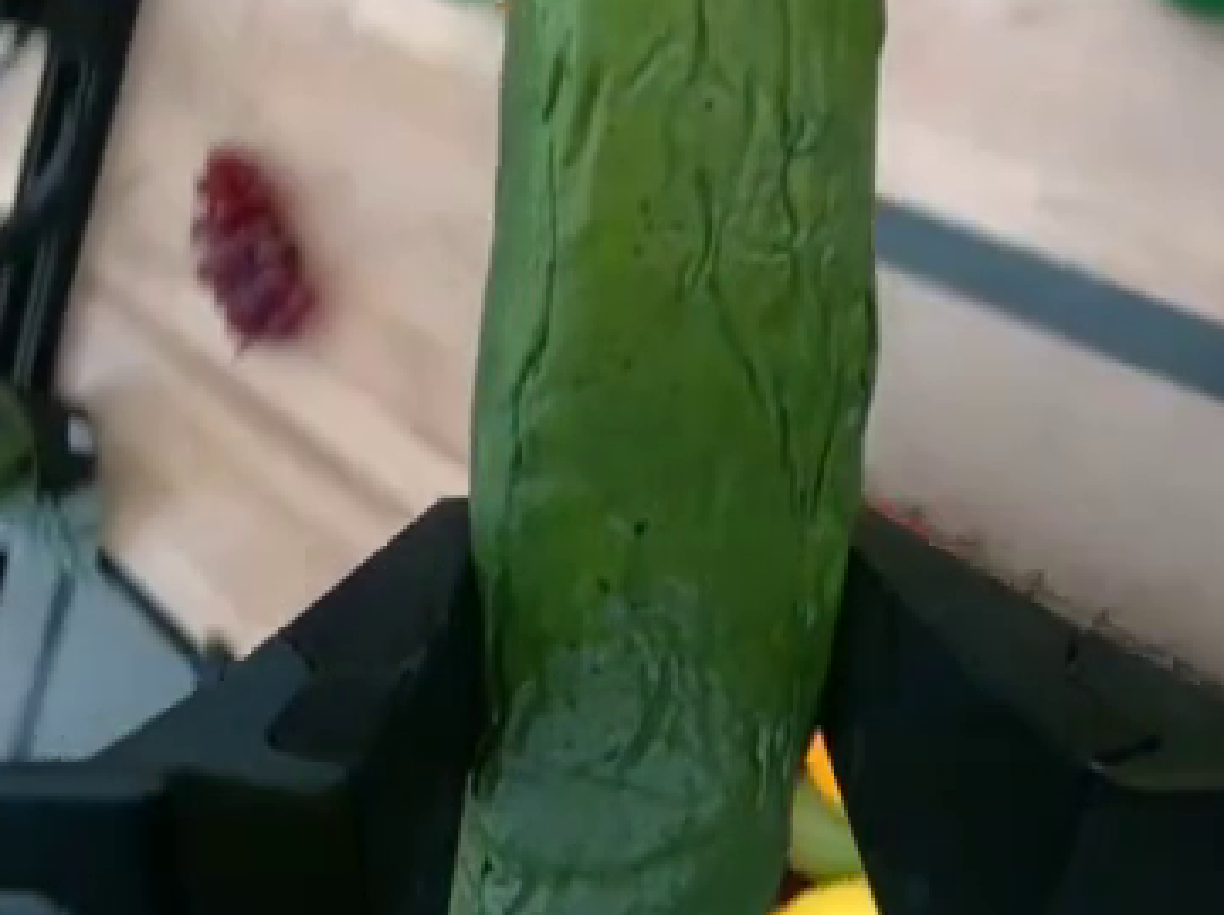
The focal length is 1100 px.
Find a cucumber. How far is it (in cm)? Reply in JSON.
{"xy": [676, 343], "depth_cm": 8.2}
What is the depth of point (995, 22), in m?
0.423
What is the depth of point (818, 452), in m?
0.085
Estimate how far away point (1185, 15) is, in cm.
38.3
